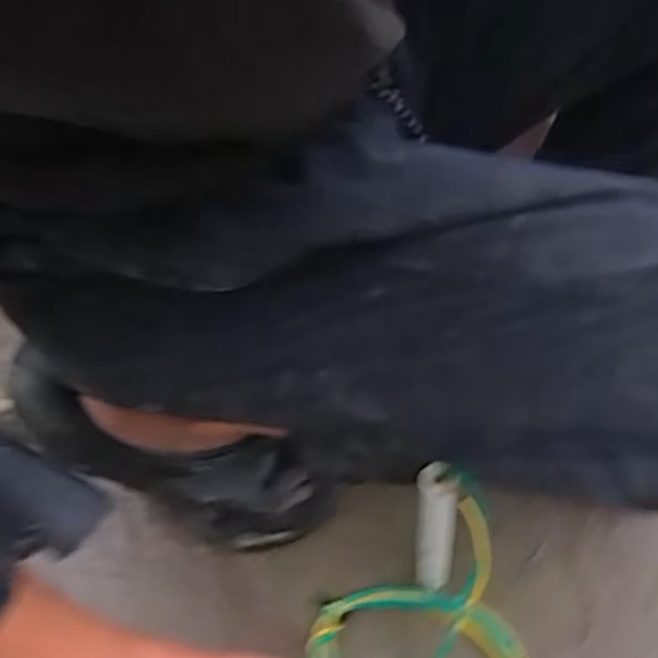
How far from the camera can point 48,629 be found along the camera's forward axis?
1.088ft

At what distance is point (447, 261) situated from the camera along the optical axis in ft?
1.183

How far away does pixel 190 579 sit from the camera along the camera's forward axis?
1.939ft

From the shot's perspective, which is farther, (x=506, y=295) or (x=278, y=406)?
(x=278, y=406)

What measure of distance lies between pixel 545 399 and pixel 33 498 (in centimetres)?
24.1

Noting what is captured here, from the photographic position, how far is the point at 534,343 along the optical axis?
359 millimetres

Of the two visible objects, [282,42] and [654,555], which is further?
[654,555]

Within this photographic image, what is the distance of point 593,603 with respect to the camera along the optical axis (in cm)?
54.1

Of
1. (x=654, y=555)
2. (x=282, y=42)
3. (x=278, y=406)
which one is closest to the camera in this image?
(x=282, y=42)

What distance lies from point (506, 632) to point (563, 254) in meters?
0.311

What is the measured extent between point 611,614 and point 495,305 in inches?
12.40

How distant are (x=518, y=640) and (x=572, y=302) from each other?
294mm

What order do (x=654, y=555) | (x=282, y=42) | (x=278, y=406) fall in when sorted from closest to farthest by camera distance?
1. (x=282, y=42)
2. (x=278, y=406)
3. (x=654, y=555)

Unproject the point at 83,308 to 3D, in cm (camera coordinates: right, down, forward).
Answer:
(-12.4, -1.0, 39.2)

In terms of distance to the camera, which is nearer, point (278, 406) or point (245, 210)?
point (245, 210)

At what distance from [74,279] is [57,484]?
102 mm

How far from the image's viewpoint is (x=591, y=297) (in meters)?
0.353

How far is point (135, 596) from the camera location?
580mm

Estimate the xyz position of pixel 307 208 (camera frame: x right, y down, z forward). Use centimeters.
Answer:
(-0.9, -5.5, 35.0)

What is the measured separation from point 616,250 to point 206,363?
215mm

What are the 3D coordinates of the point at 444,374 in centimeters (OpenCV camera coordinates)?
(5.9, 2.3, 37.6)

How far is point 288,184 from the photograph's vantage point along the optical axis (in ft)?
1.142

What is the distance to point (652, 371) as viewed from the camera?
35.4cm
